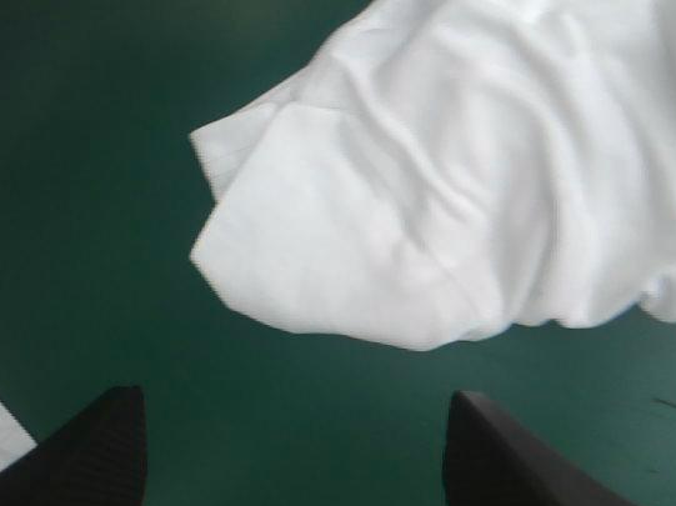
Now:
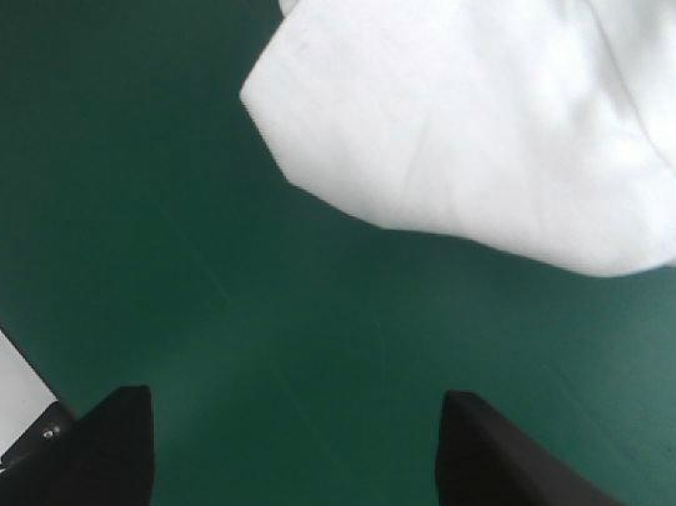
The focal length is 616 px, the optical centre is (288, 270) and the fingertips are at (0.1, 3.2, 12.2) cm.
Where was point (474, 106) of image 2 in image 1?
[334, 252]
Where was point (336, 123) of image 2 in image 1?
[251, 270]
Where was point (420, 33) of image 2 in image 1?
[295, 213]
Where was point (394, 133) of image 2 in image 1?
[287, 272]
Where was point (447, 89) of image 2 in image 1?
[317, 243]
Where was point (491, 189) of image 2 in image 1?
[350, 301]
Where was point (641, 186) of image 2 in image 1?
[436, 292]
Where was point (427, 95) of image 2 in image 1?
[305, 248]
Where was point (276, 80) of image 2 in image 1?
[212, 246]
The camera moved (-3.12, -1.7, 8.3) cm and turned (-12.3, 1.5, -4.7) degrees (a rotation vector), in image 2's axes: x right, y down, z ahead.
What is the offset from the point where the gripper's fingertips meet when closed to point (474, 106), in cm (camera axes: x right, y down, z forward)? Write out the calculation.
In image 1: (334, 252)
Lens distortion: small
Without the rotation = (334, 252) rotated by (12.3, -1.5, 4.7) degrees = (326, 120)
Parallax in x = 326 - 474 = -148 px
Pixels from centre = 326 - 288 = 38 px
Depth = (focal length · move right - pixels from centre · move ahead) / parallax = (616 · (-3.12) - 38 · 8.3) / (-148) = (-1921.92 - 315.4) / (-148) = -2237.32 / (-148) = 15.1 cm
Right of the camera = (x - centre x) · depth / focal length = (474 - 288) · 15.1 / 616 = 4.6 cm
Down from the camera = (y - centre y) · depth / focal length = (106 - 270) · 15.1 / 616 = -4.0 cm
From the fingertips = (right, down, depth) - fingertips = (4.6, -4.0, 15.1) - (0.1, 3.2, 12.2) = (4.5, -7.2, 2.9) cm
Between the fingers? no
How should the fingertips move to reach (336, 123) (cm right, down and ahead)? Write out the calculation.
In image 1: (251, 270)
Lens distortion: small
Without the rotation = (251, 270) rotated by (12.3, -1.5, 4.7) degrees = (239, 132)
Parallax in x = 239 - 336 = -97 px
Pixels from centre = 239 - 288 = -49 px
Depth = (focal length · move right - pixels from centre · move ahead) / parallax = (616 · (-3.12) - (-49) · 8.3) / (-97) = (-1921.92 - (-406.7)) / (-97) = -1515.22 / (-97) = 15.6 cm
Right of the camera = (x - centre x) · depth / focal length = (336 - 288) · 15.6 / 616 = 1.2 cm
Down from the camera = (y - centre y) · depth / focal length = (123 - 270) · 15.6 / 616 = -3.7 cm
From the fingertips = (right, down, depth) - fingertips = (1.2, -3.7, 15.6) - (0.1, 3.2, 12.2) = (1.1, -6.9, 3.4) cm
Between the fingers? no
